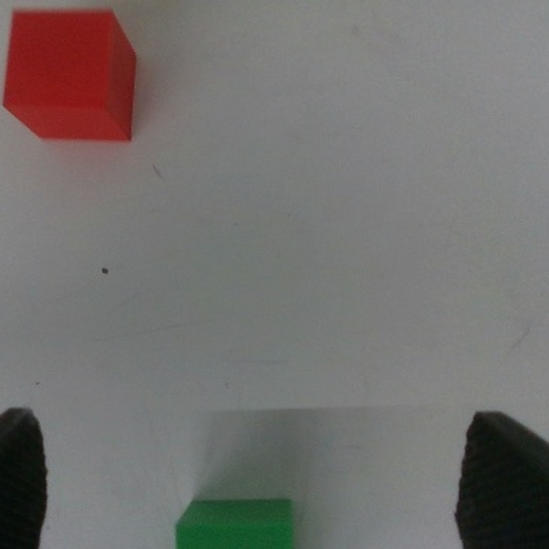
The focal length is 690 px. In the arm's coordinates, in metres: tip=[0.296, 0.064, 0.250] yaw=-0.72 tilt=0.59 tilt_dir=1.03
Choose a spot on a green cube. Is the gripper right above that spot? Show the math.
Green cube: pixel (231, 523)
Where the gripper would land: (284, 448)
Gap right in the picture ≈ -0.023 m
Gap up in the picture ≈ -0.031 m
Picture right, in the arm's axes = (cos(yaw), sin(yaw)) = (cos(-0.72), sin(-0.72)) = (0.752, -0.659)
Picture up, in the arm's axes = (-sin(yaw), cos(yaw)) = (0.659, 0.752)
Move = gap right × picture right + gap up × picture up = -0.023 × (0.752, -0.659) + (-0.031) × (0.659, 0.752) = (-0.038, -0.008) m
Target = tip + move = (0.296, 0.064) + (-0.038, -0.008) = (0.258, 0.056) m
Length of the move = √((-0.038)² + (-0.008)²) = 0.039 m
Lined up (within 0.02 m)? 0.039 ≥ 0.02, so no
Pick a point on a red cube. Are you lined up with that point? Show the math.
Red cube: pixel (70, 52)
Where the gripper would land: (284, 448)
Gap right in the picture ≈ -0.094 m
Gap up in the picture ≈ 0.183 m
Picture right, in the arm's axes = (cos(yaw), sin(yaw)) = (cos(-0.72), sin(-0.72)) = (0.752, -0.659)
Picture up, in the arm's axes = (-sin(yaw), cos(yaw)) = (0.659, 0.752)
Move = gap right × picture right + gap up × picture up = -0.094 × (0.752, -0.659) + 0.183 × (0.659, 0.752) = (0.050, 0.200) m
Target = tip + move = (0.296, 0.064) + (0.050, 0.200) = (0.346, 0.264) m
Length of the move = √(0.050² + 0.200²) = 0.206 m
Lined up (within 0.02 m)? 0.206 ≥ 0.02, so no
